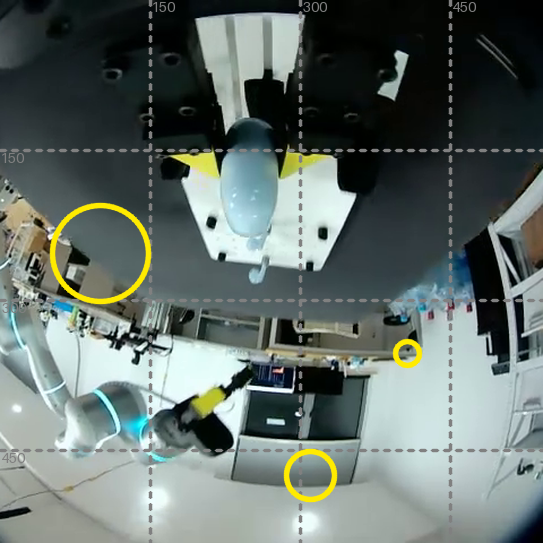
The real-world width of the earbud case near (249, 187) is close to 0.026 metres.
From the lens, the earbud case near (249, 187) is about 0.101 metres away.
